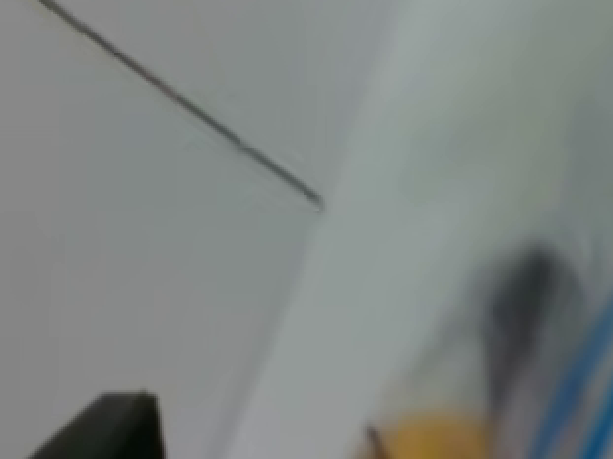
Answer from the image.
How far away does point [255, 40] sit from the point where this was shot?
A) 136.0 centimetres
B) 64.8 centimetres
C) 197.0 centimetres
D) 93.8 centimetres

B)

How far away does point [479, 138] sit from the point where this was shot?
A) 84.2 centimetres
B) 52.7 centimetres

B)

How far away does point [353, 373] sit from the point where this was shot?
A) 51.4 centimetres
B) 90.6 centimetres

A)

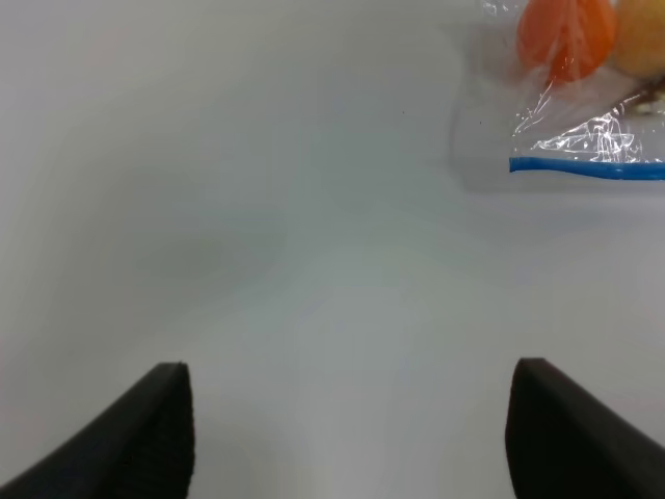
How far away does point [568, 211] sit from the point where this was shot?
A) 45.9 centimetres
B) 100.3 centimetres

A)

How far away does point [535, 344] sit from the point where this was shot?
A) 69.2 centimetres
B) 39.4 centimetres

B)

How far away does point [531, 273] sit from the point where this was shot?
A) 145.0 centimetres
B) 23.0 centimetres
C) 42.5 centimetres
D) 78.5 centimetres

C)

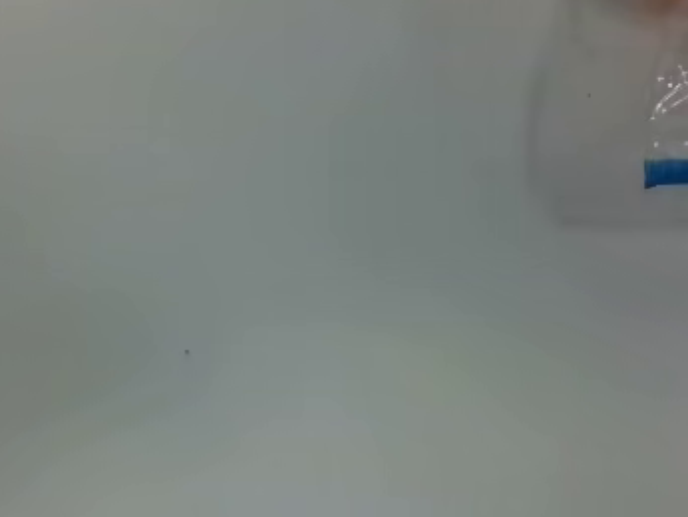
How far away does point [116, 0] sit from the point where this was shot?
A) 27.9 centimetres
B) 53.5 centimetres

B)

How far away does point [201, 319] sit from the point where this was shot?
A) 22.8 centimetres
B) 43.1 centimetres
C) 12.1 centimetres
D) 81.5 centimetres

B)

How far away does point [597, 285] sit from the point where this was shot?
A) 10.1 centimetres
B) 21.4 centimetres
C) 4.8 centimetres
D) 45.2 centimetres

D)

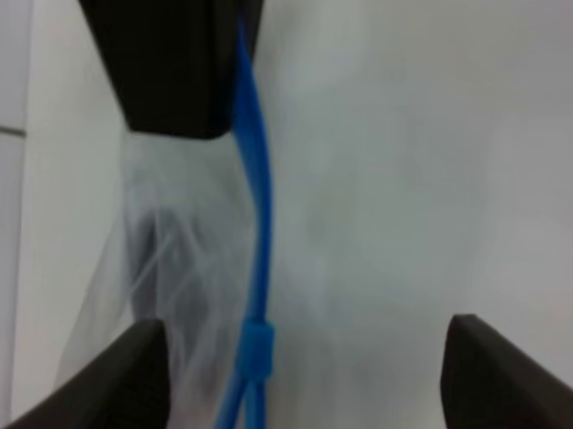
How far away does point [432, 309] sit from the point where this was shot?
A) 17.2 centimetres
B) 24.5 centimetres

A)

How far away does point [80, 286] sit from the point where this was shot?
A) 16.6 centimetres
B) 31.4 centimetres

B)

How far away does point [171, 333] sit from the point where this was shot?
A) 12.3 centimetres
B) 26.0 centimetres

B)

